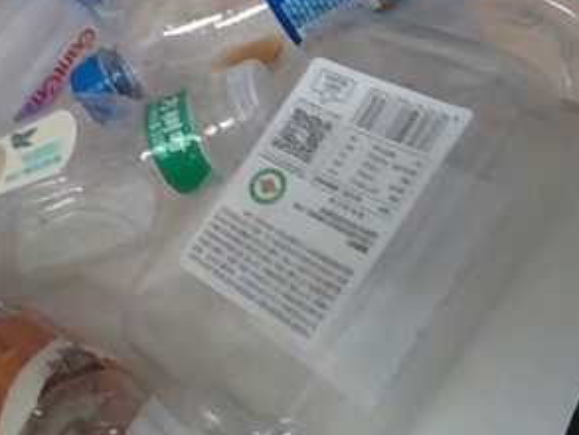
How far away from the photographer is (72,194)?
28.9 cm

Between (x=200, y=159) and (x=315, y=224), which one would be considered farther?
(x=200, y=159)

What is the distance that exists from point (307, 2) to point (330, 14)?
10 mm

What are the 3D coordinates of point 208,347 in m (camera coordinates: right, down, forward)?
(-0.024, 0.038, 0.233)

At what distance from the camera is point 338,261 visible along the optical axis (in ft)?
0.75

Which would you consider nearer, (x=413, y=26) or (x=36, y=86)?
(x=413, y=26)

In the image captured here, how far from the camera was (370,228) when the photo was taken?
22.9cm

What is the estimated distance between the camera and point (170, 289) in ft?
0.81

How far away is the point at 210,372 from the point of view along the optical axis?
23.0 cm

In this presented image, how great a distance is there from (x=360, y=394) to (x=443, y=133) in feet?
0.26

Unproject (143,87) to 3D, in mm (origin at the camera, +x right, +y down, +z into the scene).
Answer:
(-60, -54, 315)

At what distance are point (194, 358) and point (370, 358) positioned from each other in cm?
5.1

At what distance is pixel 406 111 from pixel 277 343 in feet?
0.26

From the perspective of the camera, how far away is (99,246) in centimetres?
31.6

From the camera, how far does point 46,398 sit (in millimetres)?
238

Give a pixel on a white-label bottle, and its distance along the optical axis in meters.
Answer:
(338, 236), 0.233 meters

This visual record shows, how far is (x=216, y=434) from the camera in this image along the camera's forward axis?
0.755ft

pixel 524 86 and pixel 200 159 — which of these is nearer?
pixel 524 86
